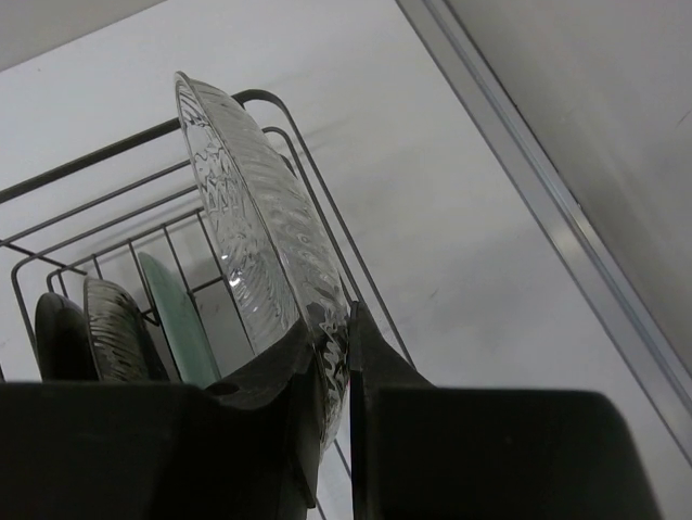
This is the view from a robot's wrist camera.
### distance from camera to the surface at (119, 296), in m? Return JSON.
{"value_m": 0.267}

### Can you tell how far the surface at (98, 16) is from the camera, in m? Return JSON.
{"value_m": 0.402}

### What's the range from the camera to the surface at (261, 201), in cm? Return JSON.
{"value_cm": 13.5}

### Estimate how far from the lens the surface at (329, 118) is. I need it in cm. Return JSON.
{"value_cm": 39.1}

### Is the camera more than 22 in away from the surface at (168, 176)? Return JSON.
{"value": false}

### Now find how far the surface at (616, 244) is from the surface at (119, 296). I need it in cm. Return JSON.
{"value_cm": 40.4}

